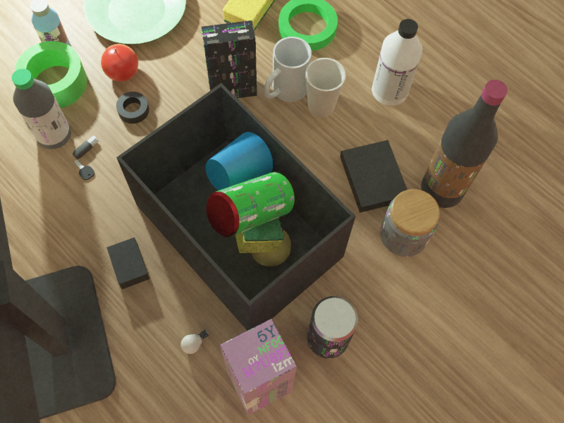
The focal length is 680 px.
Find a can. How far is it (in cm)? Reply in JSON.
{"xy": [249, 204], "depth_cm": 93.4}
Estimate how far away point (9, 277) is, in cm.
81.8
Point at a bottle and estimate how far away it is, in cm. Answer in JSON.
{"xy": [47, 22], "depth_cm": 120.1}
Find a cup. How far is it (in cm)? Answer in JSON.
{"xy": [240, 161], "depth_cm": 101.4}
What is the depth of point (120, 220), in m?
1.141
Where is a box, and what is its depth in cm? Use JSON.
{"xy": [259, 366], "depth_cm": 85.0}
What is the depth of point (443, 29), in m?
1.317
